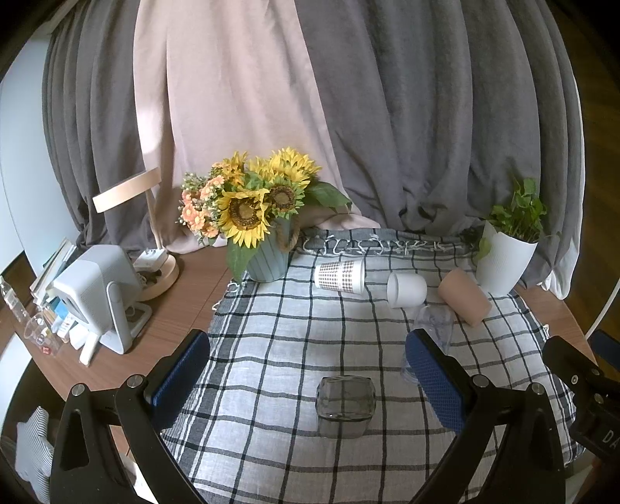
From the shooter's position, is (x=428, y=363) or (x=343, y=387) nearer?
(x=428, y=363)

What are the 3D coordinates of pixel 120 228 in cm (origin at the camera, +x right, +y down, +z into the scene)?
(-64.8, -11.8, 63.0)

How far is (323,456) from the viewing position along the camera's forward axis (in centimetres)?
22.4

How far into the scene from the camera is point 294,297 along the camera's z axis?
0.474 metres

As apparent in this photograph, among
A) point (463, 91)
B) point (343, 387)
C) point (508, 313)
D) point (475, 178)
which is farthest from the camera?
point (475, 178)

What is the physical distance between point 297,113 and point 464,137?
0.353 meters

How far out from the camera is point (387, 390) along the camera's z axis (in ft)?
0.967

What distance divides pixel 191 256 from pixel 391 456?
678 millimetres

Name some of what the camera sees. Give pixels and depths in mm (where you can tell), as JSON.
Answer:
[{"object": "checked cloth", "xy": [271, 341], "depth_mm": 383}, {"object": "smoky glass cup", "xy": [346, 406]}]

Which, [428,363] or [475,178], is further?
[475,178]

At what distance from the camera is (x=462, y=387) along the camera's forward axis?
0.198 feet

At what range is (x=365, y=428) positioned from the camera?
233mm

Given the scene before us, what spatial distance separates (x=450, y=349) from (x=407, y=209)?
0.352 metres

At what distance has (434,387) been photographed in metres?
0.073

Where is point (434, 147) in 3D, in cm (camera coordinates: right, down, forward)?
(29.3, -26.8, 44.9)

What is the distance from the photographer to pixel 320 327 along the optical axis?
0.406 metres

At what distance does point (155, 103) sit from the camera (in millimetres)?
415

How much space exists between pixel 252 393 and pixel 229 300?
222mm
